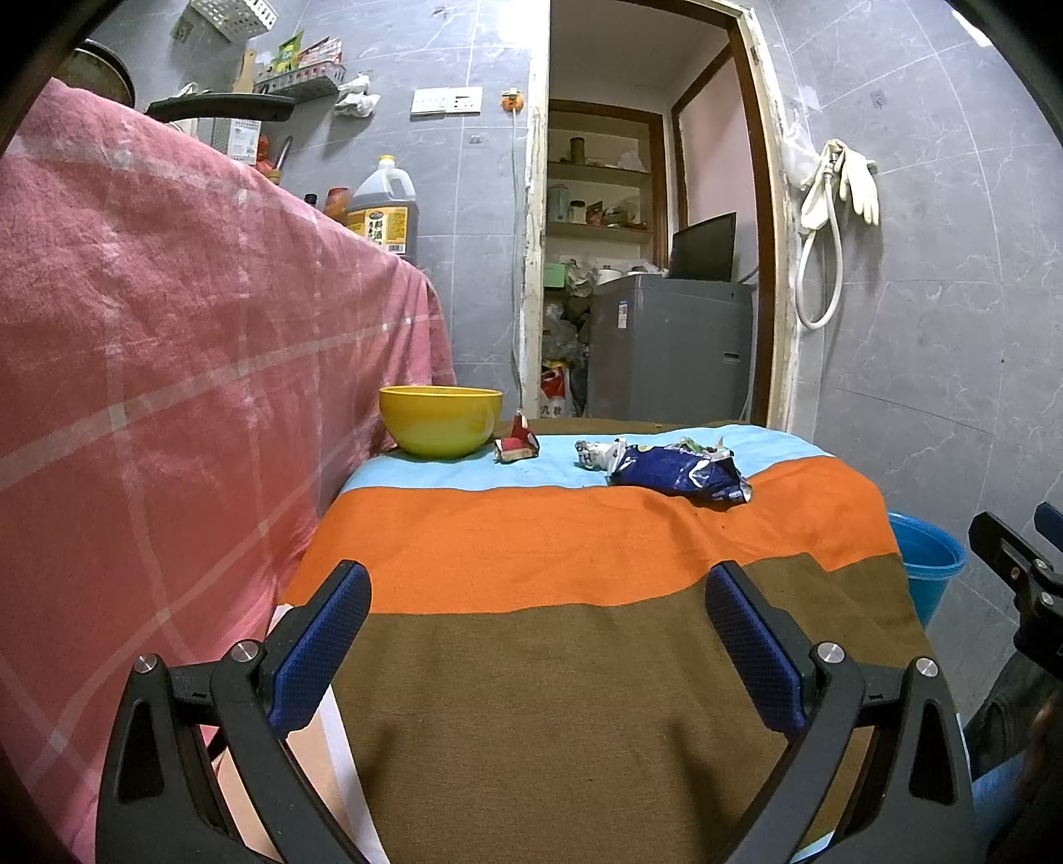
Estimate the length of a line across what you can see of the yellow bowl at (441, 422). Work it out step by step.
True size ~ 11.7 cm
Opposite edges: (383, 420), (495, 424)
Apparent size = sqrt((495 - 383)**2 + (424 - 420)**2) = 112 px
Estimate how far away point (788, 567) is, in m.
0.205
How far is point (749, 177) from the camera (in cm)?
116.4
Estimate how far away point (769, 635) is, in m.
0.074
